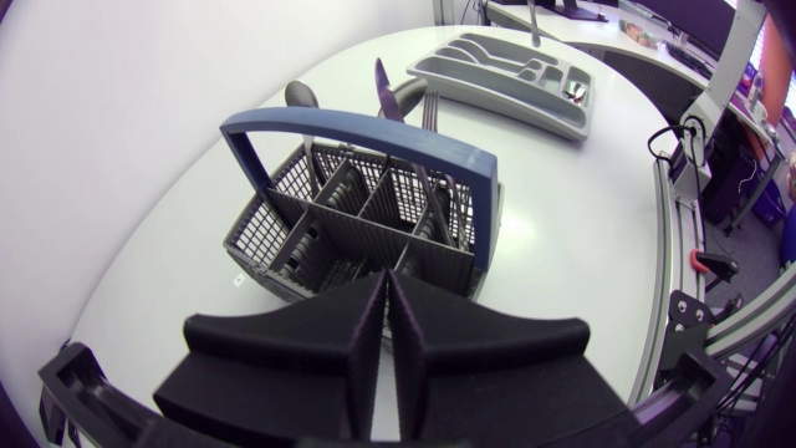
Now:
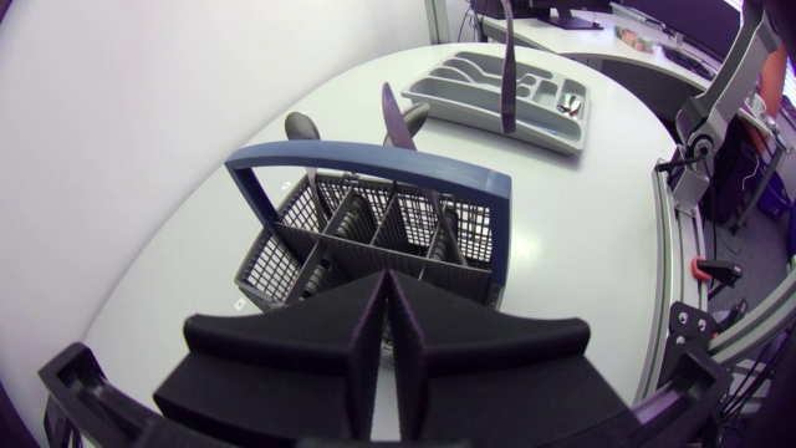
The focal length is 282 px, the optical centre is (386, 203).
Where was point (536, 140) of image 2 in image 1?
[543, 123]
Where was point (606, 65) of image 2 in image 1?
[609, 56]
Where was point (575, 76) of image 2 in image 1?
[579, 64]
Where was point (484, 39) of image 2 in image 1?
[487, 23]
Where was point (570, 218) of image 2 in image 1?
[574, 201]
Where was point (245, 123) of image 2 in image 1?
[245, 97]
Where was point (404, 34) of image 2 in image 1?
[409, 14]
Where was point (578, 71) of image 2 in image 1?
[583, 60]
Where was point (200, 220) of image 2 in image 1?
[198, 195]
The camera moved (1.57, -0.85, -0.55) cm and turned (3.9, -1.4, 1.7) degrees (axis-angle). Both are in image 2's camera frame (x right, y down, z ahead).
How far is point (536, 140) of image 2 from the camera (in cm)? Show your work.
Match in image 1: (543, 123)
Lens distortion: too large to triangulate
Depth ≈ 42.3 cm
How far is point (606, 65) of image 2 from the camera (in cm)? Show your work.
Match in image 1: (609, 56)
Lens distortion: too large to triangulate
Depth ≈ 144.9 cm
